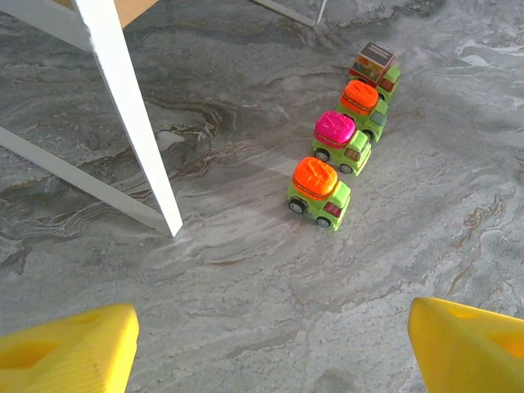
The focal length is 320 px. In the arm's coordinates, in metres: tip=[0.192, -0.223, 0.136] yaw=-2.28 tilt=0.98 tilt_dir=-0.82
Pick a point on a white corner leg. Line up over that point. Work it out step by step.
White corner leg: pixel (99, 15)
Where the gripper would land: (239, 351)
Gap right in the image ≈ -0.053 m
Gap up in the image ≈ 0.068 m
Image right, in the arm's axes = (cos(yaw), sin(yaw)) = (cos(-2.28), sin(-2.28)) = (-0.651, -0.759)
Image up, in the arm's axes = (-sin(yaw), cos(yaw)) = (0.759, -0.651)
Move = gap right * image right + gap up * image up = -0.053 * (-0.651, -0.759) + 0.068 * (0.759, -0.651) = (0.086, -0.004) m
New position = tip + move = (0.192, -0.223) + (0.086, -0.004) = (0.278, -0.227) m
Length of the move = sqrt(0.086^2 + (-0.004)^2) = 0.086 m
Lined up before moving (within 0.02 m)? 0.086 >= 0.02, so no
